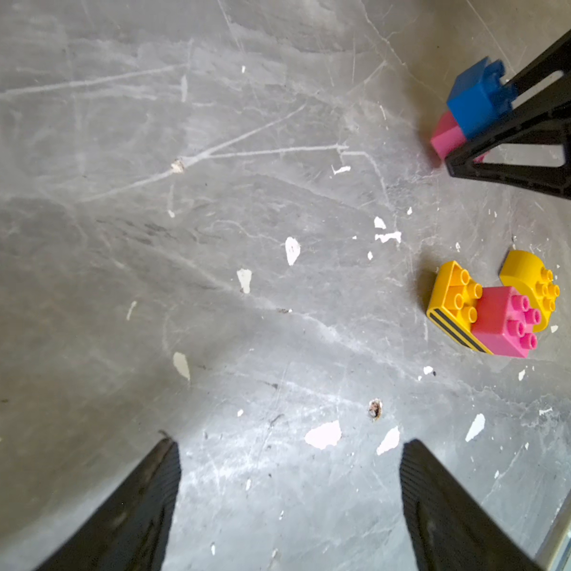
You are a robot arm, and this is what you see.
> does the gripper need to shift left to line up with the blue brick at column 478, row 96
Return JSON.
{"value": false}
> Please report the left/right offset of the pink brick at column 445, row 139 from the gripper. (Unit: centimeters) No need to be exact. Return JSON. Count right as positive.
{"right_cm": 10}
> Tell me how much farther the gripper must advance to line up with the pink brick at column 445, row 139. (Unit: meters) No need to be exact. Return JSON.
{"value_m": 0.15}
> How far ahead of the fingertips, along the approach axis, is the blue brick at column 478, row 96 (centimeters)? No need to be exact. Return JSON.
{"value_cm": 14}
